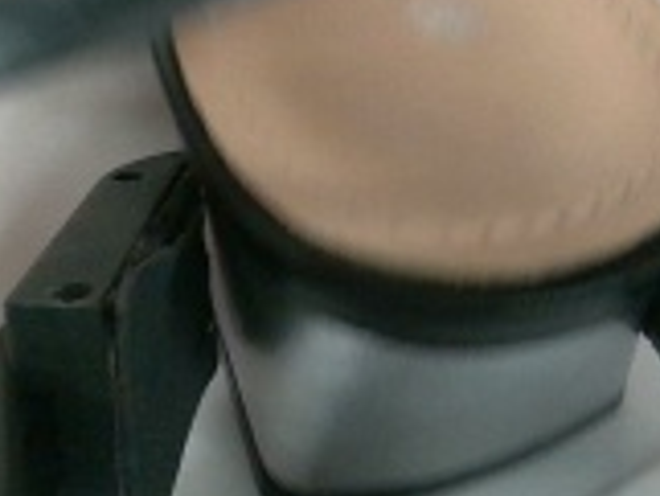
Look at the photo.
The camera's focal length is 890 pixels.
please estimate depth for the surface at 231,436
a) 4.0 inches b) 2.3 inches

a

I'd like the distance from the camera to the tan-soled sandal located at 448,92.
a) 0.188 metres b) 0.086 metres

b

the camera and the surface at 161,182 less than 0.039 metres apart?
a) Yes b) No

b

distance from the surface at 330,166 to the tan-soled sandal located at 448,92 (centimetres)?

1.5 centimetres

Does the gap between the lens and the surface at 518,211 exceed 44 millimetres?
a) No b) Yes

b

